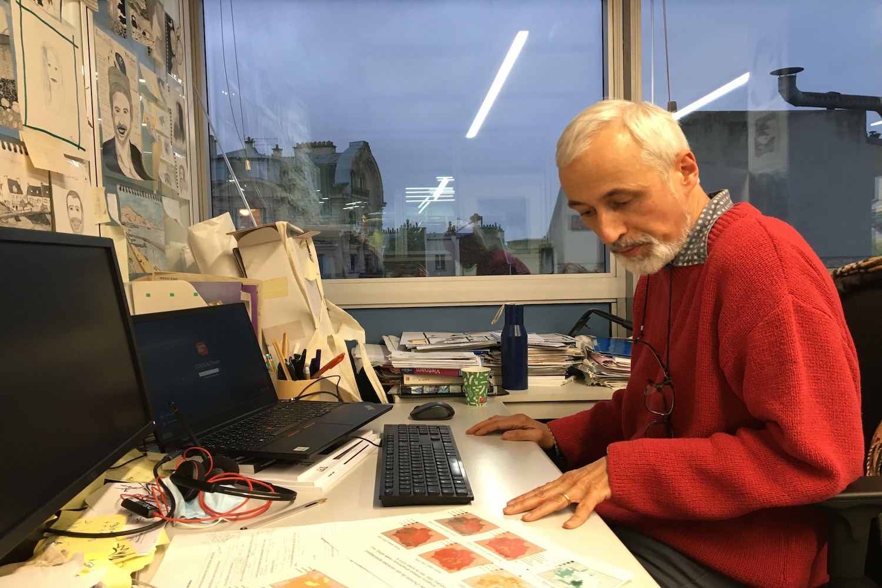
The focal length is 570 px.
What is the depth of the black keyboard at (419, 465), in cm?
94.8
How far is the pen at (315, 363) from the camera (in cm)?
149.8
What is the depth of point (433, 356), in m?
1.688
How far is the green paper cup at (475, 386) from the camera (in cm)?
155.2
